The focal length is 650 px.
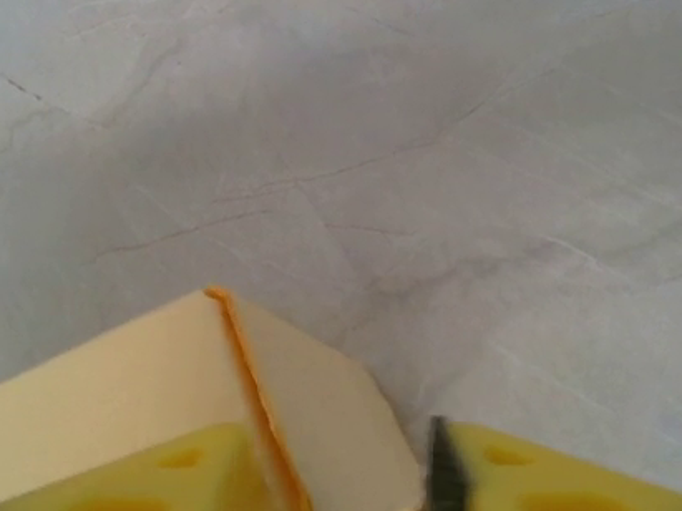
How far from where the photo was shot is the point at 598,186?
0.180 metres

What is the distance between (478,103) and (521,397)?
0.278ft

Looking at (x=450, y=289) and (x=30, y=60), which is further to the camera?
(x=30, y=60)

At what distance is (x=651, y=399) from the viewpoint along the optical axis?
176 mm

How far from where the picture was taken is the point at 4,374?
0.234m

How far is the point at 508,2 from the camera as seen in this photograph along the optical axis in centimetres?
18.7

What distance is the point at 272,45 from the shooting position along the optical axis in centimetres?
20.8

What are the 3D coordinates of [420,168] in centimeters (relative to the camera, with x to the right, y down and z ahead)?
(2.4, -2.6, 19.4)

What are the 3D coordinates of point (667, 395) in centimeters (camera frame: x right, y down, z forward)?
(8.6, 3.7, 17.5)

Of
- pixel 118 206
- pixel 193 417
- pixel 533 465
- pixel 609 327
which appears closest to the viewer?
pixel 533 465

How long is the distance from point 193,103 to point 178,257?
0.052 meters

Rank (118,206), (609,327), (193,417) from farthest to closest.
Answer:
(118,206) → (609,327) → (193,417)

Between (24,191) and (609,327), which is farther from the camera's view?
(24,191)

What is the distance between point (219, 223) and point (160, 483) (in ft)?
0.474

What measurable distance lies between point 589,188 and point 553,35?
45 mm

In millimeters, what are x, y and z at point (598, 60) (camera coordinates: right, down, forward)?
(72, -55, 181)

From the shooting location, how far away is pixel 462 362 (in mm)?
190

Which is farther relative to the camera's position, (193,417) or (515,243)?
(515,243)

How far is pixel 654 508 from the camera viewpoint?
6.7 cm

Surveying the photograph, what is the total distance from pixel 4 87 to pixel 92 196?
0.193 feet

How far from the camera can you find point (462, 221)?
19.0 centimetres

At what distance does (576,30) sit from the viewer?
0.598ft

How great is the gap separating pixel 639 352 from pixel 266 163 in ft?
0.399
